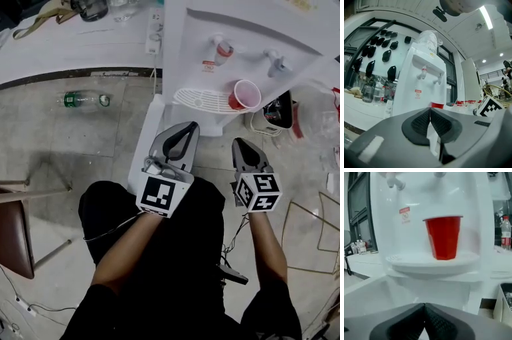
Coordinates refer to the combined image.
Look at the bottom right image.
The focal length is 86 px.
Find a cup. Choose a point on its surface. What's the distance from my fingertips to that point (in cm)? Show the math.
Where the fingertips would meet: pixel (422, 302), depth: about 10.7 cm
Cup: pixel (443, 237), depth: about 13.7 cm
Ahead = object depth - fingertip depth = 13.7 - 10.7 = 3.0 cm
Right of the fingertips: about 3.1 cm
Down from the fingertips: about -9.3 cm
Total distance = sqrt(ahead^2 + right^2 + down^2) = sqrt(3.0^2 + 3.1^2 + (-9.3)^2) = 10.3 cm
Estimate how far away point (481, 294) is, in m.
0.210
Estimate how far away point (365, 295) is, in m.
0.210
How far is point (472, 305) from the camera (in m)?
0.235
